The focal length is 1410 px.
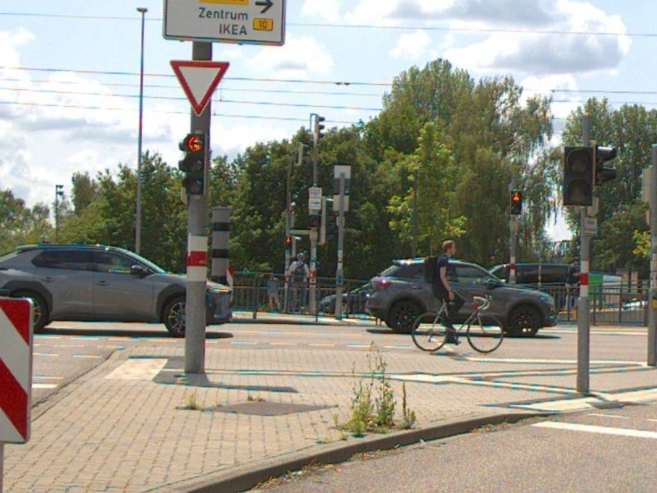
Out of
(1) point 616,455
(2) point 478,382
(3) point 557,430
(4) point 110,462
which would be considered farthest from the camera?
(2) point 478,382

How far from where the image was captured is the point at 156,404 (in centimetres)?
1433

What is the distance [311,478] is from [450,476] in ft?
3.55

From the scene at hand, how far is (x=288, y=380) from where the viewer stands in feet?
62.8

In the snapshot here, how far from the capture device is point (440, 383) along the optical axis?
19238 millimetres

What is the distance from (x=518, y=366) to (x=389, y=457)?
37.0ft

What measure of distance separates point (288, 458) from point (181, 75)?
994 centimetres

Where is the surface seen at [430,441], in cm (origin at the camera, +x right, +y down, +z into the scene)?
(93, 169, 1286)

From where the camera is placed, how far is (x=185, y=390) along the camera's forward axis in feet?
53.0

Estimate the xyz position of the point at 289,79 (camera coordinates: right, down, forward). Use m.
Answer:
(-0.54, -2.23, 20.06)

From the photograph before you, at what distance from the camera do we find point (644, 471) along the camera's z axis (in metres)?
11.3

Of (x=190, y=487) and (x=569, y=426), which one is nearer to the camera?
(x=190, y=487)

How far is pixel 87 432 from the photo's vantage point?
11966 millimetres

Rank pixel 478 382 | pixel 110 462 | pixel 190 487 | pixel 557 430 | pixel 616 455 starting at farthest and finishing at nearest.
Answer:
pixel 478 382, pixel 557 430, pixel 616 455, pixel 110 462, pixel 190 487

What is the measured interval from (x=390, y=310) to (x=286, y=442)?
18.6 m

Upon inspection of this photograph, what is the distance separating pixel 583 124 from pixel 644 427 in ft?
16.6

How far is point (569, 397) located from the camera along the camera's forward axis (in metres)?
17.9

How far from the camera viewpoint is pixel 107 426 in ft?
40.7

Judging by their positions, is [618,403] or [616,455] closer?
[616,455]

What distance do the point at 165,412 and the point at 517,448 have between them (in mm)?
3442

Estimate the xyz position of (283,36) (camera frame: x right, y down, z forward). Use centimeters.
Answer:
(-62, -278, 1992)

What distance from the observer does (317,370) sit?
815 inches
